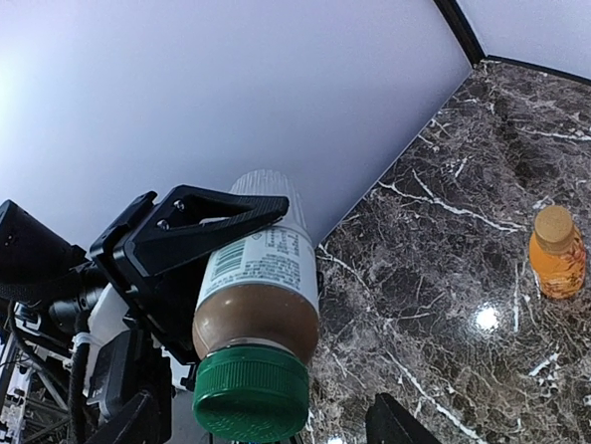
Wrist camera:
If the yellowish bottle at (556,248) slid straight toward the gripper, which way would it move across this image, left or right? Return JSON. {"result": "left"}
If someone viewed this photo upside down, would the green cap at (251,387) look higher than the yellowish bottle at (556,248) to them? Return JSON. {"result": "yes"}
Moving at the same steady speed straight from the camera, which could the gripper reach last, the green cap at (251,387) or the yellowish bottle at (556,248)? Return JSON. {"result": "the yellowish bottle"}
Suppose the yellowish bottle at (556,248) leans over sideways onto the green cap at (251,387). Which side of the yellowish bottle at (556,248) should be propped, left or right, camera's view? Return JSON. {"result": "left"}
